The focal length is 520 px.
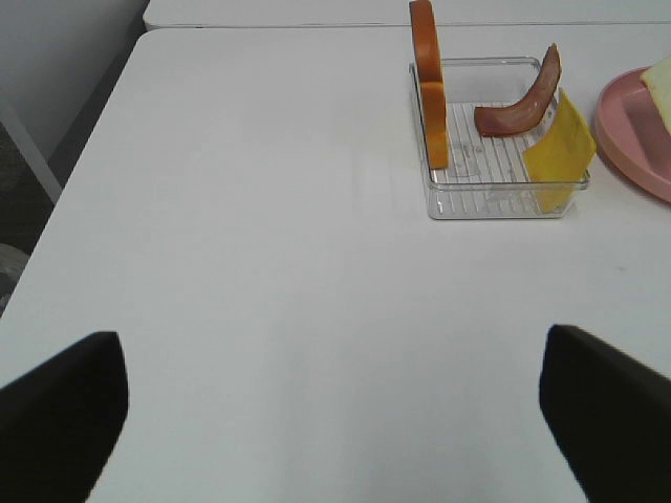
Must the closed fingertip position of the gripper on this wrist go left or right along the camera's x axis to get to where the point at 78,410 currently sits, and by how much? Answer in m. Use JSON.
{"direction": "left", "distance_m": 0.048}

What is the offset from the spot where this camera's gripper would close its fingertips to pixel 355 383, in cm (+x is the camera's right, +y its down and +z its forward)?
(1.6, 7.8, 24.9)

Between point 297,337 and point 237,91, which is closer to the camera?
point 297,337

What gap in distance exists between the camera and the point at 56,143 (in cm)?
62.8

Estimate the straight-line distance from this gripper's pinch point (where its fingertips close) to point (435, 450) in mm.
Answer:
254

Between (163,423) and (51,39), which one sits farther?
(51,39)

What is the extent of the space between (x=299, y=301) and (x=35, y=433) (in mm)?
331

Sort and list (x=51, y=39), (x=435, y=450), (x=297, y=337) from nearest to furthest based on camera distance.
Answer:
1. (x=435, y=450)
2. (x=297, y=337)
3. (x=51, y=39)

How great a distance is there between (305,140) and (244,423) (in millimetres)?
298

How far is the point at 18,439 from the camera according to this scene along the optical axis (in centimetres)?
8.1

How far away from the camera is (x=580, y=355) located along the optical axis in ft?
0.344

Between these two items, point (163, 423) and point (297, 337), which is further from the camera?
point (297, 337)

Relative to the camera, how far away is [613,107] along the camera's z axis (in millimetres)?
552

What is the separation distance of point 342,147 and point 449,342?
0.786ft

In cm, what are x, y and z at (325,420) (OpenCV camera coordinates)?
(-0.5, 13.1, 35.2)

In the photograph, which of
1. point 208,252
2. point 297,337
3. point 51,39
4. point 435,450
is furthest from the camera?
point 51,39

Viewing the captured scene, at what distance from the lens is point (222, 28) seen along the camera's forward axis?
0.696m

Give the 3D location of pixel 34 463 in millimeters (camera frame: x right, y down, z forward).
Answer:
(-49, 39, 86)

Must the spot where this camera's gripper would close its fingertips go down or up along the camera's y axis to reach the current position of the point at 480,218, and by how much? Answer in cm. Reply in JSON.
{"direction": "up", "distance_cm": 4.1}

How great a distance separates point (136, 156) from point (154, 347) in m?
0.227

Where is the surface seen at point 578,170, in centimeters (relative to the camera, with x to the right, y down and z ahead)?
(20.7, -4.9, 44.0)

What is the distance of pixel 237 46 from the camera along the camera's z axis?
0.666 meters

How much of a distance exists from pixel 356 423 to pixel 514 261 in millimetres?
193

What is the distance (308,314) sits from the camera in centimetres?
40.7

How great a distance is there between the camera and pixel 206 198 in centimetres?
49.4

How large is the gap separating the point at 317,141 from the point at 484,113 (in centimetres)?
17.9

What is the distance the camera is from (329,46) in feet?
2.177
